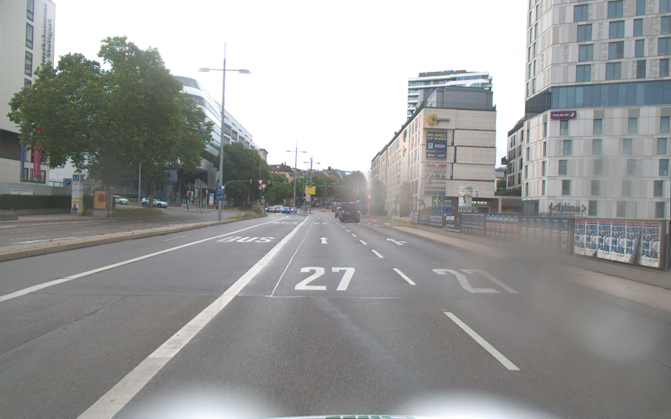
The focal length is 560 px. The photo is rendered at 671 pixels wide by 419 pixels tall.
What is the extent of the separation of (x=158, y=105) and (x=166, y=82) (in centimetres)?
411

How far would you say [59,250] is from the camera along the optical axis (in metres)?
17.2

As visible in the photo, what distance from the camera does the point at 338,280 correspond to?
11.9 meters

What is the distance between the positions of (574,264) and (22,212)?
50.5 metres

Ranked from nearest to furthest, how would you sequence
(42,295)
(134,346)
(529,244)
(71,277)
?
(134,346) < (42,295) < (71,277) < (529,244)

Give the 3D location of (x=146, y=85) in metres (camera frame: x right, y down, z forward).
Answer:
(-18.49, -11.01, 53.71)

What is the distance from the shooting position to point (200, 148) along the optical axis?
253 ft

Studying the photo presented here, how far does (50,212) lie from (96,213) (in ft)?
15.7

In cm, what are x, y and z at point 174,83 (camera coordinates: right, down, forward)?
(-1612, -1134, 5454)

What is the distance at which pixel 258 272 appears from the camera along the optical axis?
13.0 meters

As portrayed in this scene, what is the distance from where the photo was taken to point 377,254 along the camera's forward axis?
18807mm

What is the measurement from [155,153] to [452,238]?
4083cm

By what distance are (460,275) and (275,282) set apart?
449 centimetres

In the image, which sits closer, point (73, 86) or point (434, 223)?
point (434, 223)

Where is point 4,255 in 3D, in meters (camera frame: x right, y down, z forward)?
(-8.57, 1.20, 14.38)

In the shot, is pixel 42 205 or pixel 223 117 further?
pixel 42 205

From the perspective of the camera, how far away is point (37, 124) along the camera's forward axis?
52194 mm

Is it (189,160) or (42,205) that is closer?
(42,205)

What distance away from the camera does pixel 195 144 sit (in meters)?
76.5

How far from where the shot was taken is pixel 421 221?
3751cm

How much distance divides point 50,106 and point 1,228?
63.9ft

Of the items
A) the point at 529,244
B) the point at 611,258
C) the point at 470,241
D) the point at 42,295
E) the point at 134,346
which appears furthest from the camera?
the point at 470,241

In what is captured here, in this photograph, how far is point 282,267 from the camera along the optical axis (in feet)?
47.0
